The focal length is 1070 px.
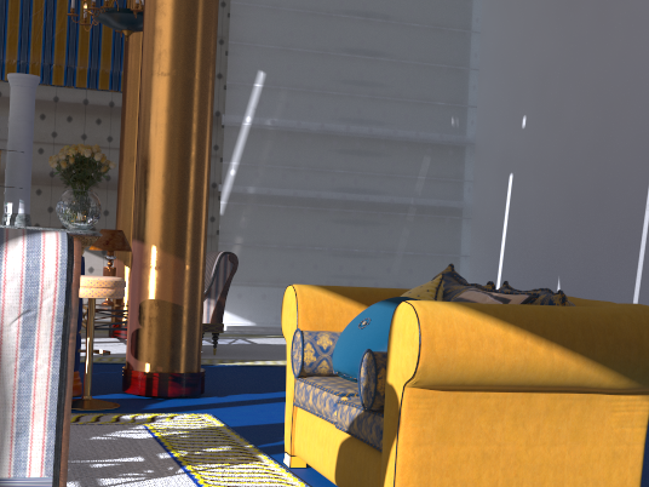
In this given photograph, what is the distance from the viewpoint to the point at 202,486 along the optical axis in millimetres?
4347

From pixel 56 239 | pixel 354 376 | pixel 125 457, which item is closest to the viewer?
pixel 56 239

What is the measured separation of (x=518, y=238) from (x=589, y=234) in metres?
1.59

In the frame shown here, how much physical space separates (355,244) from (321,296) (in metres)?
8.99

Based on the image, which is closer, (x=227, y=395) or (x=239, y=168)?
(x=227, y=395)

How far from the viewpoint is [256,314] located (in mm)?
13521

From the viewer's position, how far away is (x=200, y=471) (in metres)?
4.64

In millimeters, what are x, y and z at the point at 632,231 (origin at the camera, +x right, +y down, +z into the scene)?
(3116, -116, 10858)

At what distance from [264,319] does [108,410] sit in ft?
23.6

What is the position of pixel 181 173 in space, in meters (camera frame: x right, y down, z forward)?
(-0.93, -0.45, 7.00)

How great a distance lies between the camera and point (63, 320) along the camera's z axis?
2531 millimetres

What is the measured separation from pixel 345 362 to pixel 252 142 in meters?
9.47

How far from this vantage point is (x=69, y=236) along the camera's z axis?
256 cm

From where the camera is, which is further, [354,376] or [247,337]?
[247,337]

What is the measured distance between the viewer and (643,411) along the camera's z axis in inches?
149

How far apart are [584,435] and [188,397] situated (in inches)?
151

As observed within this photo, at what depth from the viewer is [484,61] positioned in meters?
14.3

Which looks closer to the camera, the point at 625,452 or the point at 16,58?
the point at 625,452

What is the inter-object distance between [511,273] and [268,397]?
260 inches

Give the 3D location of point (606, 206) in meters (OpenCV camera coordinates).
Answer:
(2.97, -0.39, 11.34)

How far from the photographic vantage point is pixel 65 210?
6803 millimetres

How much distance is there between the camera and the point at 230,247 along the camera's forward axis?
528 inches

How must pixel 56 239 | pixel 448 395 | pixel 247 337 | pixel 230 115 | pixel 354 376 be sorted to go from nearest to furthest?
pixel 56 239 < pixel 448 395 < pixel 354 376 < pixel 247 337 < pixel 230 115
